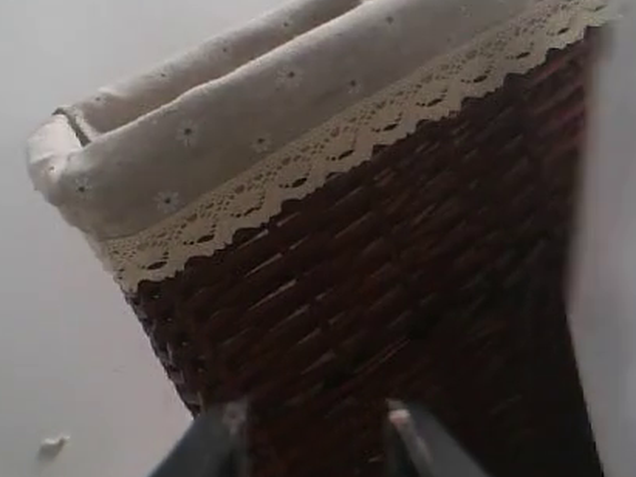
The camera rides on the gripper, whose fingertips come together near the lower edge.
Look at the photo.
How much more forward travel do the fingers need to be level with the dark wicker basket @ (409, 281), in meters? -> 0.242
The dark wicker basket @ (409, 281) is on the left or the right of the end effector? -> right
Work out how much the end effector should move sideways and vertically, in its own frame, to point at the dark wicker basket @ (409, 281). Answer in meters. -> right by 0.047 / down by 0.070
